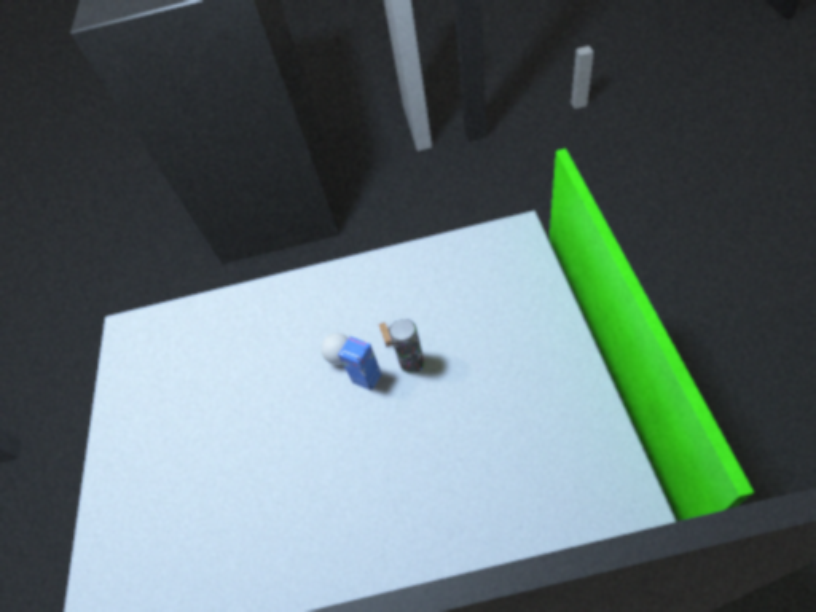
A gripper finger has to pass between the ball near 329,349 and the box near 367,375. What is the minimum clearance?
2.2 centimeters
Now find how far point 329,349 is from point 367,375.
10.3 centimeters
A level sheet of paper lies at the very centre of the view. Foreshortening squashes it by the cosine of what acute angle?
36 deg
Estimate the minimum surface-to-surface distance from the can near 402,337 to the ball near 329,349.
9.6 centimeters
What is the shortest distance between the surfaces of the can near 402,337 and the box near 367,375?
3.9 centimeters
